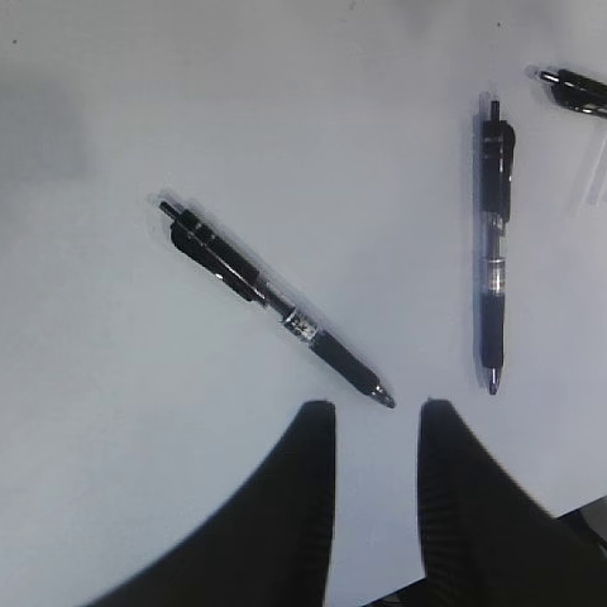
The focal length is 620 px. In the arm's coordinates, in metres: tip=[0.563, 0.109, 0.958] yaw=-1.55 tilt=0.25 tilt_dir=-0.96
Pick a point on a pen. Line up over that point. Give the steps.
Pen: at (194, 237)
Going straight down, the gripper lands at: (294, 264)
Gap right in the image ≈ -0.044 m
Gap up in the image ≈ 0.015 m
Image right, in the arm's axes = (cos(yaw), sin(yaw)) = (cos(-1.55), sin(-1.55)) = (0.021, -1.000)
Image up, in the arm's axes = (-sin(yaw), cos(yaw)) = (1.000, 0.021)
Move = gap right × image right + gap up × image up = -0.044 × (0.021, -1.000) + 0.015 × (1.000, 0.021) = (0.014, 0.044) m
Goal = tip + move = (0.563, 0.109) + (0.014, 0.044) = (0.577, 0.153) m
Length of the move = √(0.014² + 0.044²) = 0.046 m
Lined up to begin with (within 0.02 m)? 0.046 ≥ 0.02, so no
